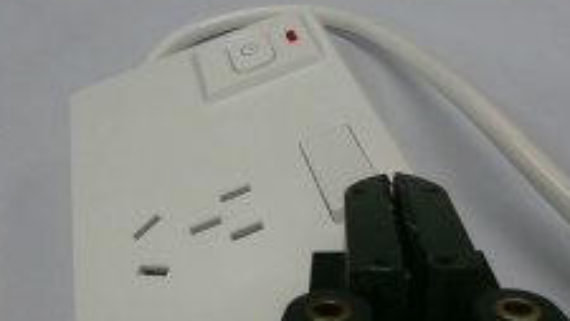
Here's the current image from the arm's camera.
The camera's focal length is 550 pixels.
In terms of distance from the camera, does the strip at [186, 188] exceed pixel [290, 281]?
yes

